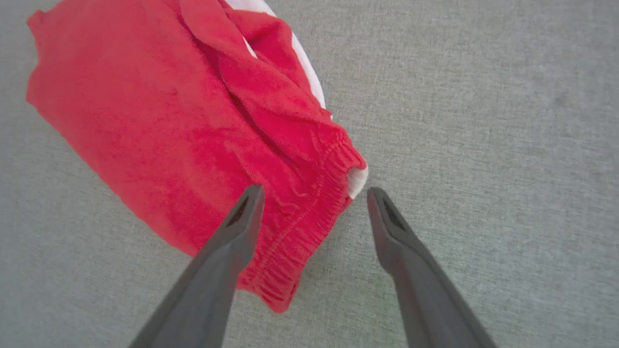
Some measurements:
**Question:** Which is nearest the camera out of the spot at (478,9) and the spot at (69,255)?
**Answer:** Between the spot at (478,9) and the spot at (69,255), the one more in the foreground is the spot at (478,9).

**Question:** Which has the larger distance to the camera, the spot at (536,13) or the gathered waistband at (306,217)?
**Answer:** When the spot at (536,13) and the gathered waistband at (306,217) are compared by camera distance, the farther is the spot at (536,13).

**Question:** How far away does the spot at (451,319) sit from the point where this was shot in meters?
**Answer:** The z-distance from the camera to the spot at (451,319) is 0.059 m.

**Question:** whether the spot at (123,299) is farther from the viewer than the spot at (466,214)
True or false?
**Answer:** true

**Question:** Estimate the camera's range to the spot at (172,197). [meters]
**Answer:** The camera is separated from the spot at (172,197) by 0.145 m.

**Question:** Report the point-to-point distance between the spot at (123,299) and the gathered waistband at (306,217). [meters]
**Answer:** The straight-line distance between the spot at (123,299) and the gathered waistband at (306,217) is 0.143 m.

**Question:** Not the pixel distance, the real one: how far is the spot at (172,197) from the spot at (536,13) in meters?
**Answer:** From the spot at (172,197) to the spot at (536,13) it is 0.235 m.

